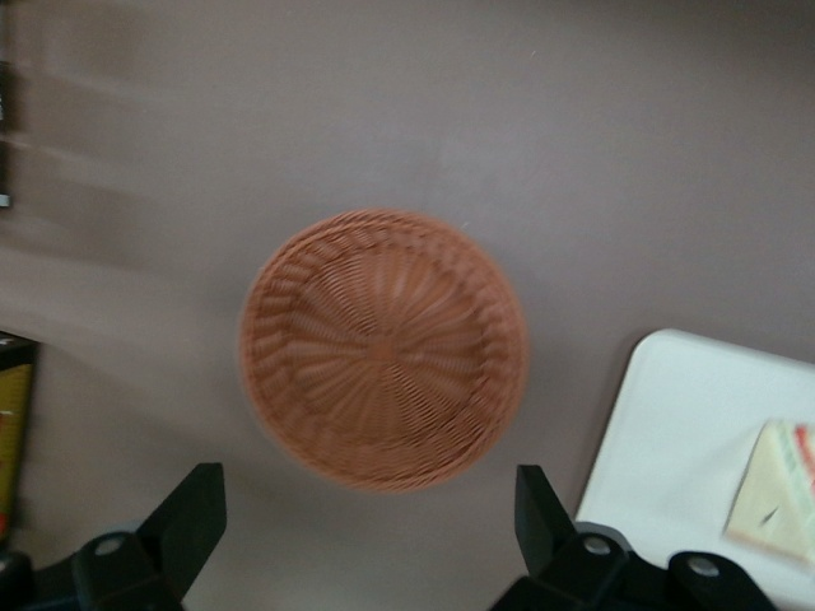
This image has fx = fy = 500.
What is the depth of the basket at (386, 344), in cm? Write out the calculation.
Physical span ≈ 29.0 cm
Opposite edges: (281, 247), (485, 451)
Span in pixels = √((485 - 281)² + (451 - 247)²) = 288 px
Depth = focal length · physical span / span in pixels = 500 · 29.0 / 288 = 50.3 cm
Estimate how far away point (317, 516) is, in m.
0.59
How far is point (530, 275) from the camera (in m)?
0.53
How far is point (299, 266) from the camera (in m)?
0.51
